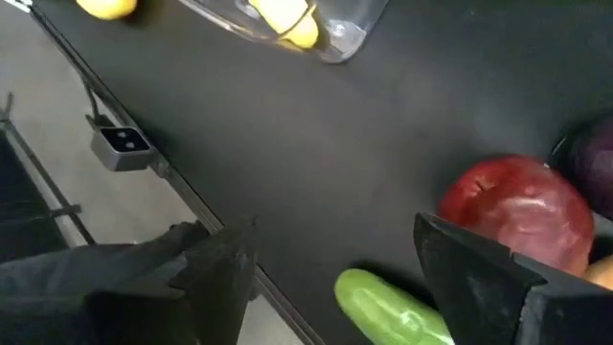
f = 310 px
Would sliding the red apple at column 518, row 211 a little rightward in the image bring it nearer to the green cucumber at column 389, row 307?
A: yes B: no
B
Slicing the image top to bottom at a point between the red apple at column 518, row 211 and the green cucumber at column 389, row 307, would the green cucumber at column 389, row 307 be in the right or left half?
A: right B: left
B
